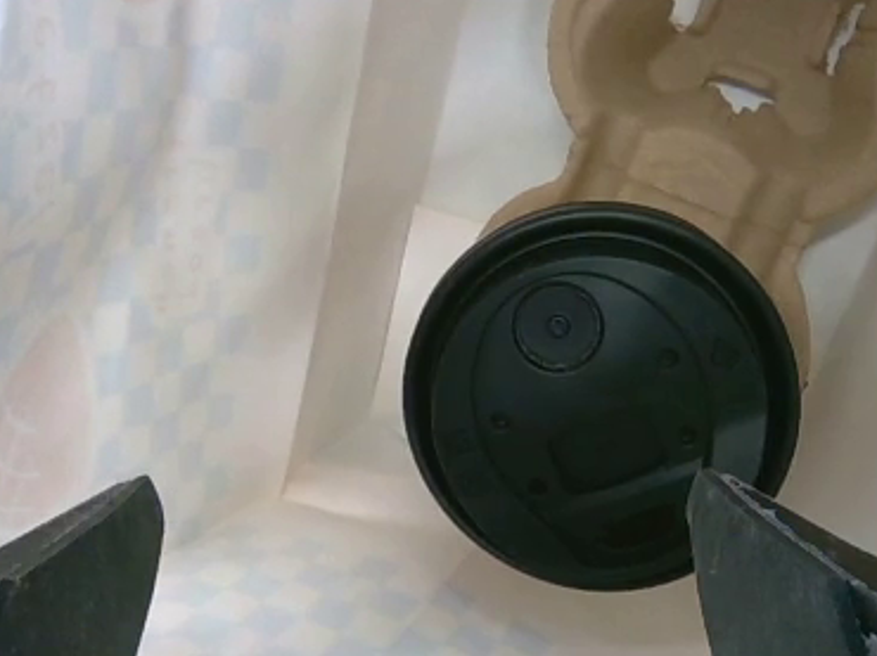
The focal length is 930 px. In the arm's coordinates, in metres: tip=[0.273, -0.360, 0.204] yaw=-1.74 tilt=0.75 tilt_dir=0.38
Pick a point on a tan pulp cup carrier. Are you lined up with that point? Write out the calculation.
Tan pulp cup carrier: pixel (849, 20)
Going straight down, the gripper lands at: (541, 411)
Gap right in the picture ≈ 0.046 m
Gap up in the picture ≈ 0.090 m
Picture right, in the arm's axes = (cos(yaw), sin(yaw)) = (cos(-1.74), sin(-1.74)) = (-0.168, -0.986)
Picture up, in the arm's axes = (-sin(yaw), cos(yaw)) = (0.986, -0.168)
Move = gap right * picture right + gap up * picture up = 0.046 * (-0.168, -0.986) + 0.090 * (0.986, -0.168) = (0.081, -0.060) m
Target = tip + move = (0.273, -0.360) + (0.081, -0.060) = (0.354, -0.420) m
Length of the move = sqrt(0.081^2 + (-0.060)^2) = 0.101 m
Lined up (within 0.02 m)? 0.101 >= 0.02, so no
